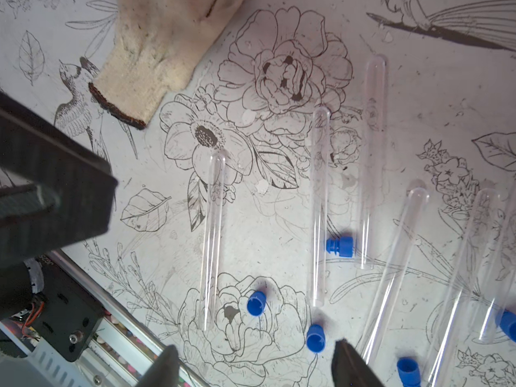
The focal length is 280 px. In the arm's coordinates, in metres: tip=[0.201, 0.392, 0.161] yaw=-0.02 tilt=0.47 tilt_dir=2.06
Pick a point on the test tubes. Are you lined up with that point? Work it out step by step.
Test tubes: pixel (319, 200)
Spot straight below the gripper: (301, 256)
Gap right in the image ≈ 0.015 m
Gap up in the image ≈ 0.045 m
Image right, in the arm's axes = (cos(yaw), sin(yaw)) = (cos(-0.02), sin(-0.02)) = (1.000, -0.020)
Image up, in the arm's axes = (-sin(yaw), cos(yaw)) = (0.020, 1.000)
Move = gap right × image right + gap up × image up = 0.015 × (1.000, -0.020) + 0.045 × (0.020, 1.000) = (0.016, 0.045) m
Goal = tip + move = (0.201, 0.392) + (0.016, 0.045) = (0.217, 0.437) m
Length of the move = √(0.016² + 0.045²) = 0.048 m
Lined up (within 0.02 m)? 0.048 ≥ 0.02, so no
